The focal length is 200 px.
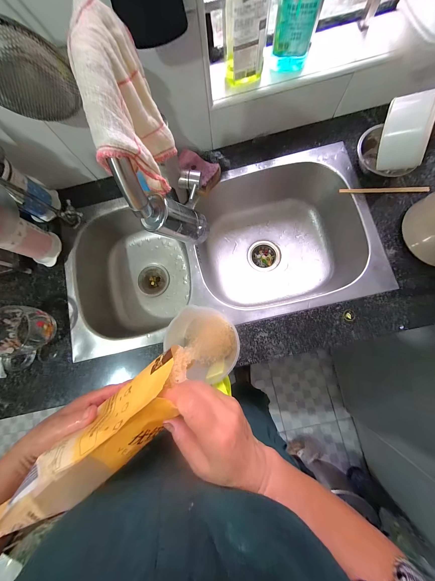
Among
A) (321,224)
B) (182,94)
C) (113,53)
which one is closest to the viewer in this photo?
(113,53)

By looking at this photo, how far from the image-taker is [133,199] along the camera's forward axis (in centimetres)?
21.3

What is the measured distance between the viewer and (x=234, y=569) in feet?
0.550

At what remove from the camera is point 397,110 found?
0.387 meters

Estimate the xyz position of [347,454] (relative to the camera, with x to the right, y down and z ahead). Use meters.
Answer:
(0.731, 0.919, 1.126)

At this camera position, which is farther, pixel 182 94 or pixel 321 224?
pixel 321 224

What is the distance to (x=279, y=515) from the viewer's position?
7.74 inches

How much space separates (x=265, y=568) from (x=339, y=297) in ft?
1.453

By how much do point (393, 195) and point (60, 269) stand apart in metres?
0.862

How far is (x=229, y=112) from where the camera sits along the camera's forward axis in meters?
0.469

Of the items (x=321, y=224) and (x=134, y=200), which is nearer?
(x=134, y=200)

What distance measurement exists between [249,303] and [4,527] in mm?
557

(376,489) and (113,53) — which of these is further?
(376,489)

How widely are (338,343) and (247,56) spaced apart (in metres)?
0.625

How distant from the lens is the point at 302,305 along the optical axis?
0.470 metres

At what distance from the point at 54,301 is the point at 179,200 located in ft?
1.371

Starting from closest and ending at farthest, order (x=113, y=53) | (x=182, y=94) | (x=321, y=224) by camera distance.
(x=113, y=53) < (x=182, y=94) < (x=321, y=224)

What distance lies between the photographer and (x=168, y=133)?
0.798ft

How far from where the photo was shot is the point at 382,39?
1.408 feet

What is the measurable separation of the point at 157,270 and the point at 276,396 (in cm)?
102.3

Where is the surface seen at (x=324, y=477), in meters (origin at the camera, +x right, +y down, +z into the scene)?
(0.589, 1.029, 1.102)

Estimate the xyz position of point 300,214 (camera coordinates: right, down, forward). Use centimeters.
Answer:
(26.9, -24.7, 65.1)

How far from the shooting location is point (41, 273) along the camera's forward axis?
1.737 ft
